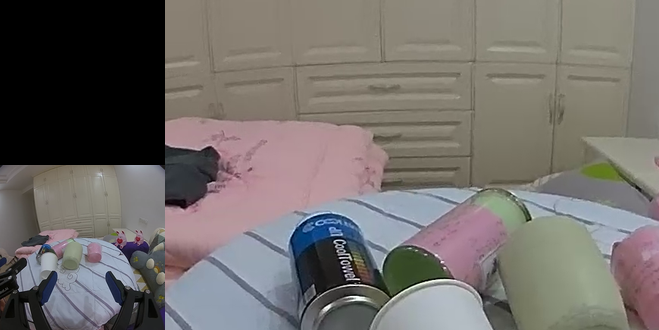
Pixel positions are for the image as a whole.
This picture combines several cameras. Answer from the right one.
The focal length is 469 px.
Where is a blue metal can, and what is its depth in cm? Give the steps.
Position in the image: (333, 286)
Endpoints: (299, 293), (382, 282)
Apparent size = √((382 - 299)² + (293 - 282)²) = 84 px
True size ≈ 5.5 cm
Distance from the camera = focal length × true size / apparent size = 469 × 5.5 / 84 = 30.7 cm
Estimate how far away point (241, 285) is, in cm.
37.9
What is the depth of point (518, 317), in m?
0.294
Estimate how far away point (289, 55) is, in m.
1.945
